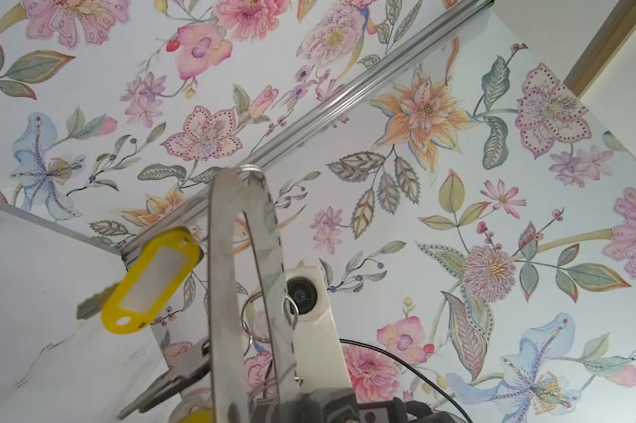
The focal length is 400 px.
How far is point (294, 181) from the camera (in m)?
0.893
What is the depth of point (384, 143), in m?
0.854
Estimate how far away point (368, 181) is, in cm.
84.9
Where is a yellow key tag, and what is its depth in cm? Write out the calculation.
Pixel: (170, 255)
Endpoints: (132, 269), (171, 297)
Size in the image = sqrt((171 - 132)^2 + (297 - 269)^2) = 48 px
Physical size ≈ 2.1 cm
Depth = focal length * physical size / size in the image = 400 * 2.1 / 48 = 17.5 cm
